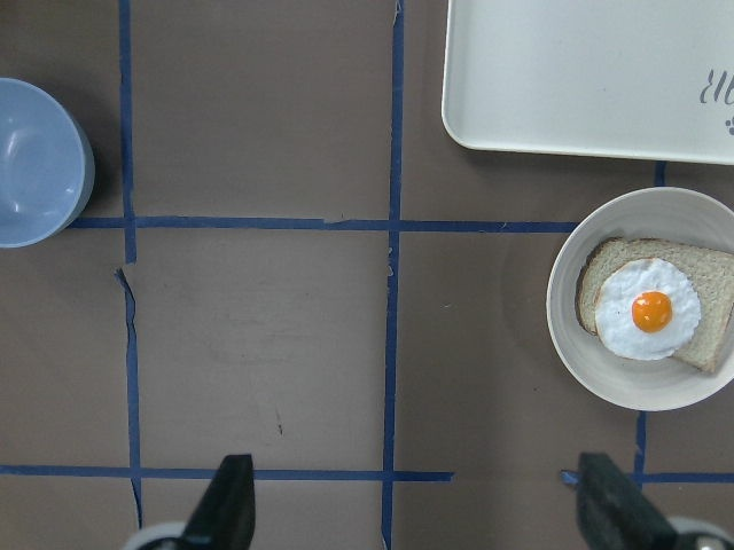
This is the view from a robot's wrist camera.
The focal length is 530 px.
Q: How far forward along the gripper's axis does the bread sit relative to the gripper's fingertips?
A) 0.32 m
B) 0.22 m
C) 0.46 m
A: A) 0.32 m
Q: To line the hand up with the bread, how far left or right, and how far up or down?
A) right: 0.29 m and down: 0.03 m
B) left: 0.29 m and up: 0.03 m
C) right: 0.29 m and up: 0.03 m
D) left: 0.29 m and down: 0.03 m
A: C) right: 0.29 m and up: 0.03 m
